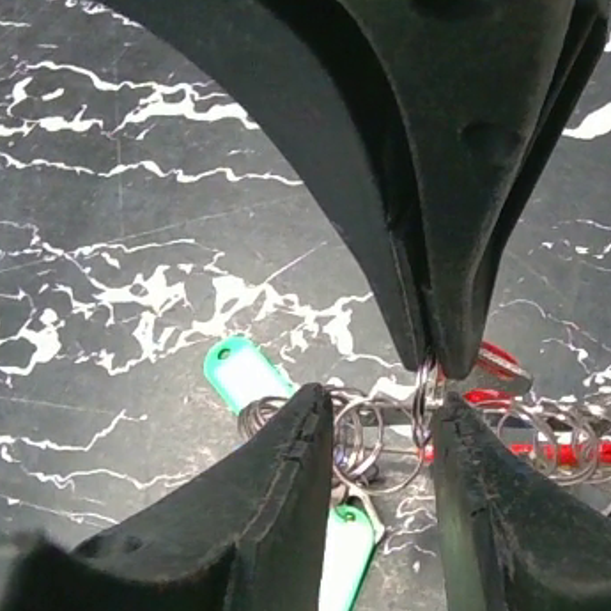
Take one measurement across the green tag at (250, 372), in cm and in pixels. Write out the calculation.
Physical span ≈ 2.3 cm
Edges: (223, 399), (267, 357)
Apparent span = sqrt((267 - 223)^2 + (399 - 357)^2) = 61 px
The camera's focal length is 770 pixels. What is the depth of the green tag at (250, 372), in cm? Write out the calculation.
Distance = focal length * physical span / apparent span = 770 * 2.3 / 61 = 29.0 cm
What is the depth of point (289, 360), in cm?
30.3
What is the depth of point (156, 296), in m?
0.325
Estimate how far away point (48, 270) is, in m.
0.341
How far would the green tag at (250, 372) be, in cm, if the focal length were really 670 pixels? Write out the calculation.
Distance = focal length * physical span / apparent span = 670 * 2.3 / 61 = 25.3 cm
